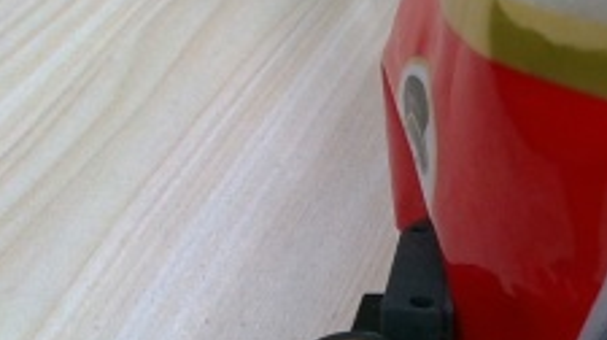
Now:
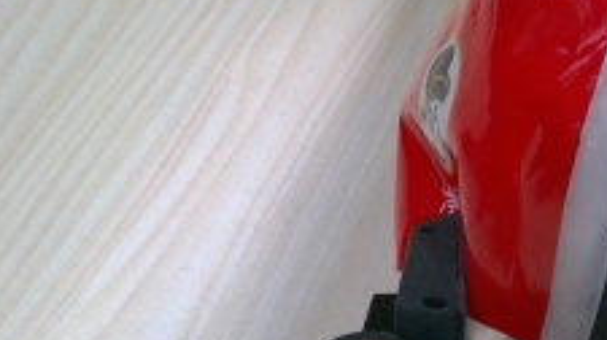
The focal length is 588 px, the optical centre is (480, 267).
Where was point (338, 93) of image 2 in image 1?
[252, 79]
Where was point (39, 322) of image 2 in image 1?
out of view
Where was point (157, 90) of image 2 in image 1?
[14, 67]
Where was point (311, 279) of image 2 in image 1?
[192, 305]
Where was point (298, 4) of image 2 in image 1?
out of view
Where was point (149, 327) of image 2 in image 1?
out of view
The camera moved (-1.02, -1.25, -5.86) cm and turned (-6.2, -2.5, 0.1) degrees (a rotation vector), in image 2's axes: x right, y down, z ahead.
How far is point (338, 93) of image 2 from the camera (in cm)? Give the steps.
Same point in image 1: (252, 79)
Lens distortion: small
With the camera's turn undone = (252, 79) rotated by (6.2, 2.5, -0.1) degrees = (272, 10)
Shift in y = 10 - 93 = -83 px
Pixels from centre = 10 - 267 = -257 px
Depth = (focal length · move down - pixels from centre · move ahead) / shift = (588 · (-1.25) - (-257) · (-5.86)) / (-83) = (-735 - 1506.02) / (-83) = -2241.02 / (-83) = 27.0 cm
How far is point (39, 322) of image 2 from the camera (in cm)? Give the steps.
Same point in image 1: out of view, so can't triangulate
Estimated depth ≈ 21.6 cm
